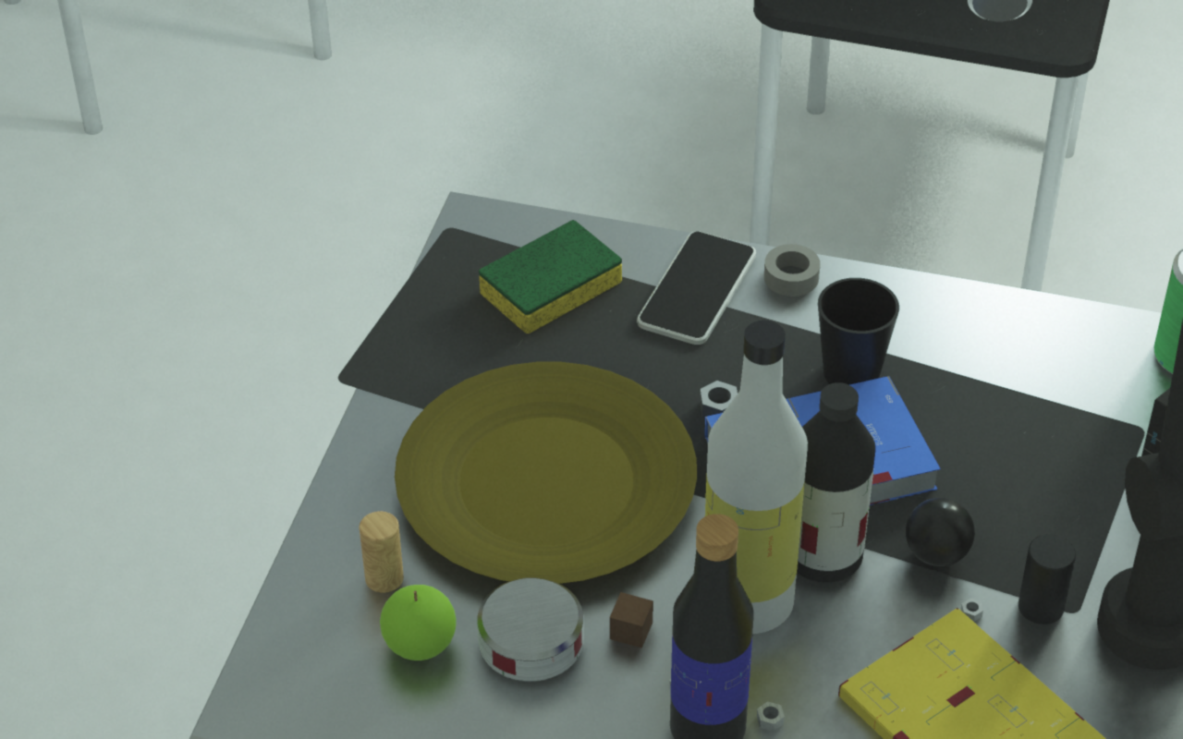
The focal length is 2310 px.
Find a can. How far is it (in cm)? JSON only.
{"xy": [530, 629], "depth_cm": 183.1}
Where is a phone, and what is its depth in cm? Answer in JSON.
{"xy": [696, 287], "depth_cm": 215.2}
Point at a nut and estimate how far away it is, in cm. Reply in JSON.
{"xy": [773, 710], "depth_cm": 181.1}
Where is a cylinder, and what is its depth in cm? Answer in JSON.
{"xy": [381, 551], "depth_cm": 186.7}
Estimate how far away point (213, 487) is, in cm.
298.2
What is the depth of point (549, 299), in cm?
211.0
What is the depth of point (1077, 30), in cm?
290.2
